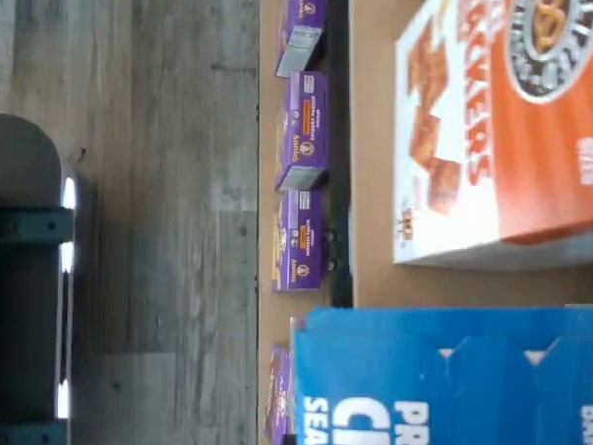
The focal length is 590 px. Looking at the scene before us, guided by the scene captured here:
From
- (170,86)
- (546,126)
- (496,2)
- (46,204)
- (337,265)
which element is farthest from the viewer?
(170,86)

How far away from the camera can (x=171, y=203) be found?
1046 mm

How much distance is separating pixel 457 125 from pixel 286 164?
0.592 metres

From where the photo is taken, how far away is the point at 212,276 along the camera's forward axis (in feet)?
3.411

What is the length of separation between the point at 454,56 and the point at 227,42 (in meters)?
0.895

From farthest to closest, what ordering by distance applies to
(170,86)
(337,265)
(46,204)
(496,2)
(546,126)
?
(170,86), (46,204), (337,265), (496,2), (546,126)

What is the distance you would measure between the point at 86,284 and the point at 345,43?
76.2cm

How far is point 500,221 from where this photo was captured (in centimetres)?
22.3

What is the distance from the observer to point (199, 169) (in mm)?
1062

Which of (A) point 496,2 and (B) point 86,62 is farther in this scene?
(B) point 86,62

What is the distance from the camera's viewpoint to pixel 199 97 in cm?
108.0

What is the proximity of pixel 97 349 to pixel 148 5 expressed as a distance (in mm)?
613

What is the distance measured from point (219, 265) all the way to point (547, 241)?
0.866m

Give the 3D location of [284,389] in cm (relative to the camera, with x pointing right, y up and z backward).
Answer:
(-1.6, -22.3, -79.1)

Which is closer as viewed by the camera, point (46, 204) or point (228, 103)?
point (46, 204)

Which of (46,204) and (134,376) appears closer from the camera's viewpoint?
(46,204)

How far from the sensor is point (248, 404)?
1.019m

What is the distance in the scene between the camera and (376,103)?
1.197 ft

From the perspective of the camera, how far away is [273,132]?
1.028 m

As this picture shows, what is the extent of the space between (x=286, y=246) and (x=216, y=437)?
1.319ft

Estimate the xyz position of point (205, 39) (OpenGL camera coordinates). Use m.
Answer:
(-0.168, 0.334, -1.097)

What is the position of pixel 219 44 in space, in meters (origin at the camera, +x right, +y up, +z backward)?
(-0.141, 0.326, -1.100)

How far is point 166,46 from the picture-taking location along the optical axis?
3.555 feet
